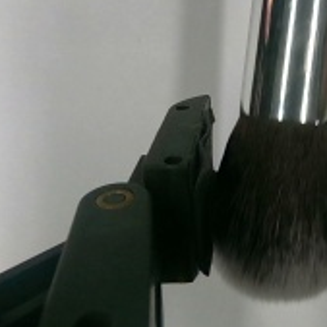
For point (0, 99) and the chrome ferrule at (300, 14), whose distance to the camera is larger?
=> It would be point (0, 99).
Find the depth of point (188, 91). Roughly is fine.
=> It's about 7 inches away.
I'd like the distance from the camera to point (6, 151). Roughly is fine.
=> That's 8 inches.
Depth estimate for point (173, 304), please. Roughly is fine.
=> Around 8 inches.
